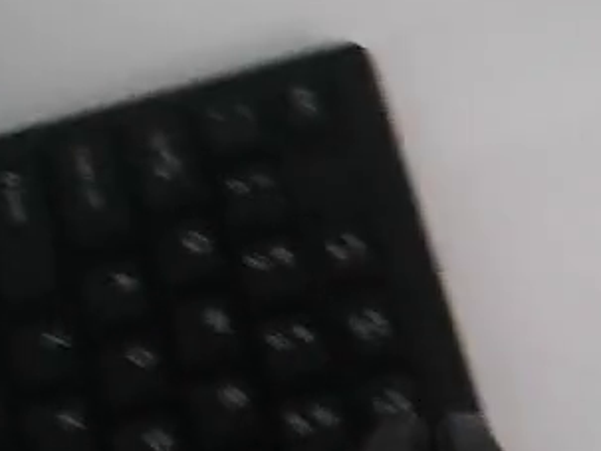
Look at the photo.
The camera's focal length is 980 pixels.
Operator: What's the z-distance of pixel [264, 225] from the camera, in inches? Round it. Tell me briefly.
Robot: 10 inches from the camera.
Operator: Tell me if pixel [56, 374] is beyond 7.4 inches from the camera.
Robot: yes
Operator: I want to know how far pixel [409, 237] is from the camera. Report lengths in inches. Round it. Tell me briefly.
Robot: Estimated at 10 inches.
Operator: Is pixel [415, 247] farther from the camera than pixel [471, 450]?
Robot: yes
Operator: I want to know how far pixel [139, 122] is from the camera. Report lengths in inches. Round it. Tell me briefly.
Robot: 11 inches.
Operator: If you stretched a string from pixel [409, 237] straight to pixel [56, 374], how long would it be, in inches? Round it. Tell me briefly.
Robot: Straight line: 4 inches.
